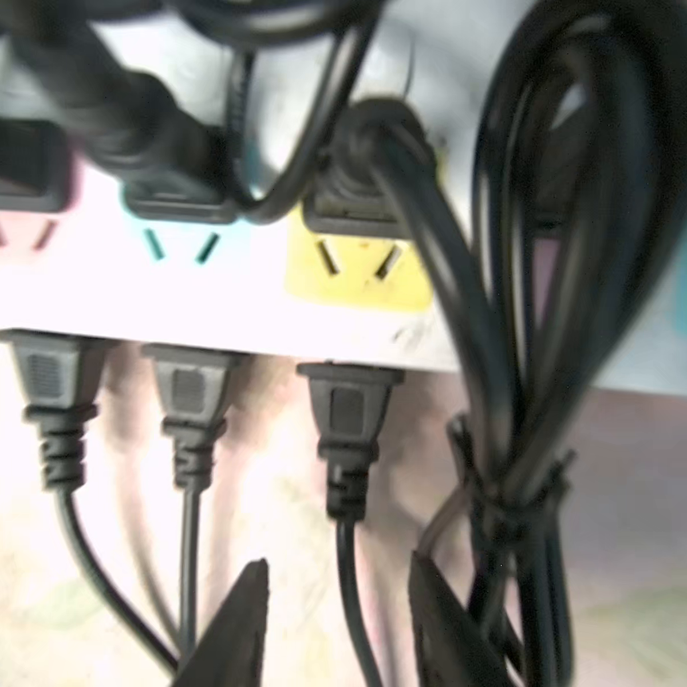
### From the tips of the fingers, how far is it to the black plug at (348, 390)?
Approximately 0.042 metres.

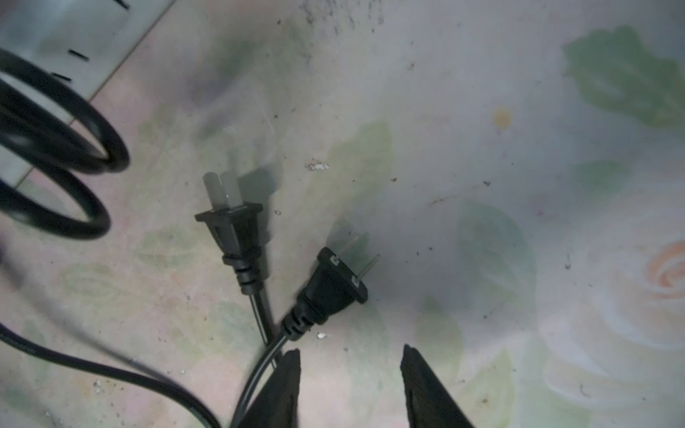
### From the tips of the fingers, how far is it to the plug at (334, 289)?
Approximately 0.026 metres.

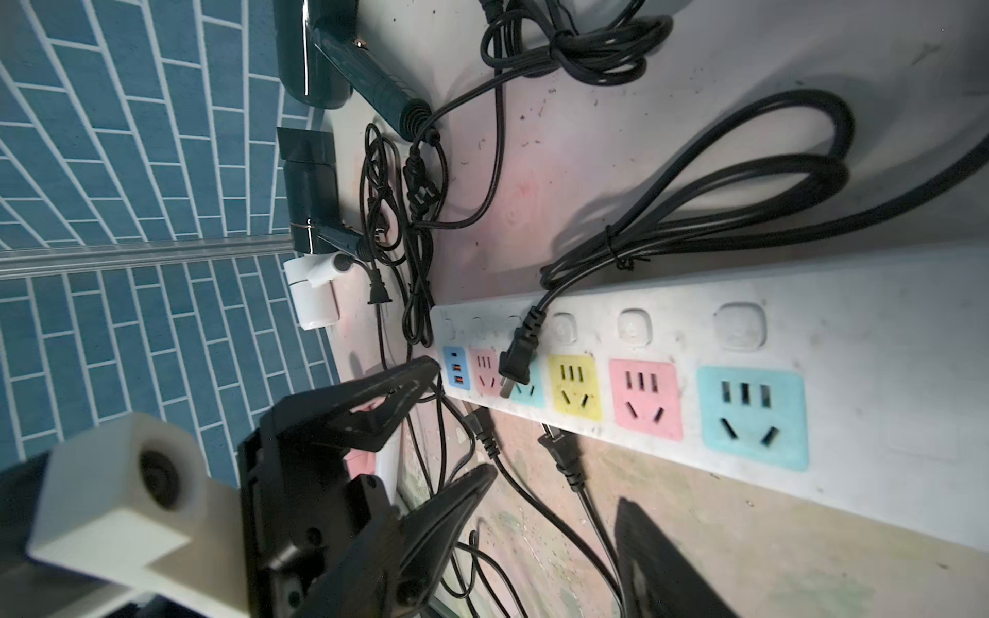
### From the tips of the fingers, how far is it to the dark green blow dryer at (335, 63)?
Approximately 0.396 metres.

